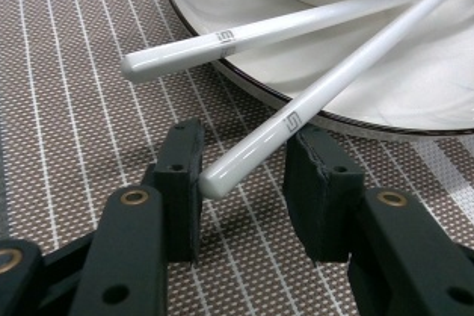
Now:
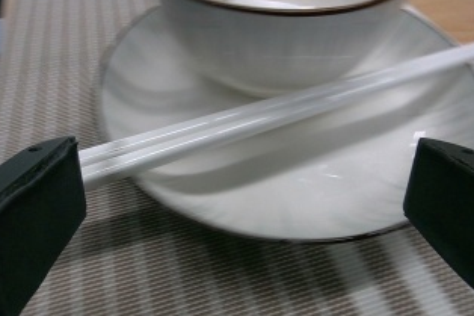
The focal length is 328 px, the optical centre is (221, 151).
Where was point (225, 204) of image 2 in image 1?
hidden
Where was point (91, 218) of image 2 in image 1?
[166, 133]
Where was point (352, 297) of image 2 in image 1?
[454, 196]
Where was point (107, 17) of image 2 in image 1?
out of view
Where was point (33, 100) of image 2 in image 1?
[53, 7]
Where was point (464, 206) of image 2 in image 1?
on the gripper
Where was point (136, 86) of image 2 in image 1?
out of view
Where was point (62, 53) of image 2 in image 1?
out of view
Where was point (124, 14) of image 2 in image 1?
out of view
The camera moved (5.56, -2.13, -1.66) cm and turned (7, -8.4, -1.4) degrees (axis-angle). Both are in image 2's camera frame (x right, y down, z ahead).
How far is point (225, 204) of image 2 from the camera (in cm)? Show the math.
Match in image 1: hidden, so can't triangulate
Depth ≈ 13.7 cm
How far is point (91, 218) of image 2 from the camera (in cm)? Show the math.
Match in image 1: (166, 133)
Lens distortion: small
Corrected for the turn = (166, 133) rotated by (-7, 8.4, 1.4) degrees = (215, 172)
Disparity in x = 215 - 91 = 124 px
Pixels from centre = 215 - 221 = -6 px
Depth = (focal length × move right - pixels from centre × move ahead) / disparity = (328 × 5.56 - (-6) × (-1.66)) / 124 = (1823.68 - 9.96) / 124 = 1813.72 / 124 = 14.6 cm
